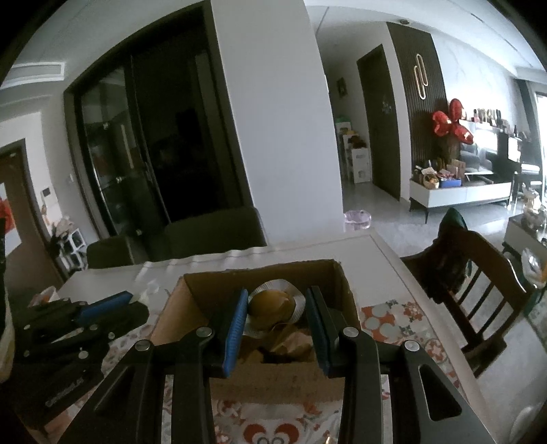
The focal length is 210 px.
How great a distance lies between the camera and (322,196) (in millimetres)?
1379

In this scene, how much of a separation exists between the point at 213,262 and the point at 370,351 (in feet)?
1.958

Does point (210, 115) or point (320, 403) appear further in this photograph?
point (210, 115)

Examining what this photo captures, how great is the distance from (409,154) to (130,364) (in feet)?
8.674

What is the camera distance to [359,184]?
10.781 feet

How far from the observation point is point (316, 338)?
8.6 centimetres

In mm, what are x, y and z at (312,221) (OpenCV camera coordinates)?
(249, -94, 1471)

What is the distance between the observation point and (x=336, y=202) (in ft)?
4.605

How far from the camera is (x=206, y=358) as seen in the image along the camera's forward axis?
6.7 cm

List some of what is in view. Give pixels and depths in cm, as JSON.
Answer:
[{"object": "wrapped brown pastry", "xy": [272, 307], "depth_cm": 11.4}]

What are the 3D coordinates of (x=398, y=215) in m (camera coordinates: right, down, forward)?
(1.418, -0.231, 2.158)

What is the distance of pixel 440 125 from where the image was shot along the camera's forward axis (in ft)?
5.128

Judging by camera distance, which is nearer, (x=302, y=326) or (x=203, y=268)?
(x=302, y=326)

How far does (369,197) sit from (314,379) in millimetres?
2934

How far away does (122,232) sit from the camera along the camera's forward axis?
1.624 m

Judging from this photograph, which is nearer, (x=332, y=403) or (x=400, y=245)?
(x=332, y=403)

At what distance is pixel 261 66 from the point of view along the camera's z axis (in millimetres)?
959

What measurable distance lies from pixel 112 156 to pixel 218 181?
1.012m
